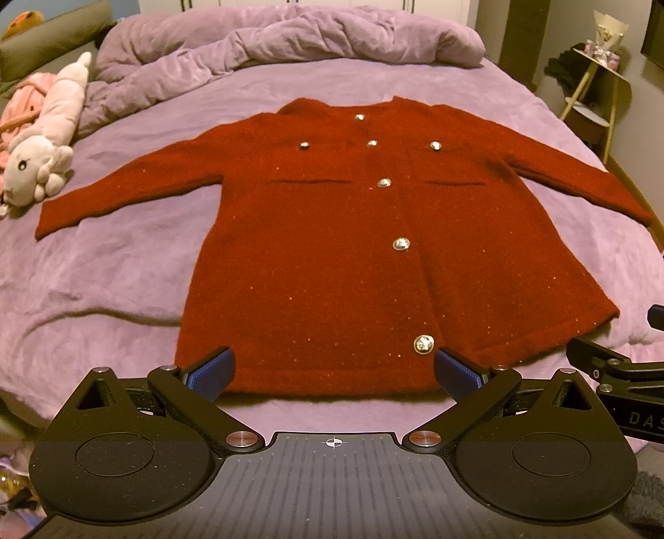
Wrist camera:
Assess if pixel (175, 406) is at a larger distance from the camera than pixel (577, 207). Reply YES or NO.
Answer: NO.
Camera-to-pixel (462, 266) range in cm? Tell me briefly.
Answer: Looks like 31.0 cm.
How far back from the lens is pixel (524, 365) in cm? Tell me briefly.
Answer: About 25.8 cm from the camera.
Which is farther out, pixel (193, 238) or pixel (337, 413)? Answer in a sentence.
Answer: Pixel (193, 238) is the farther one.
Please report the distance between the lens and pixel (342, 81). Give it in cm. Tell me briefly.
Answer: Depth: 71.0 cm.
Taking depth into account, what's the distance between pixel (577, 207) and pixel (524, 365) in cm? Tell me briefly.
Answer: approx 32.3 cm
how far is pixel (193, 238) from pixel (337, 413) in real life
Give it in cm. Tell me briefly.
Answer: ~27.0 cm
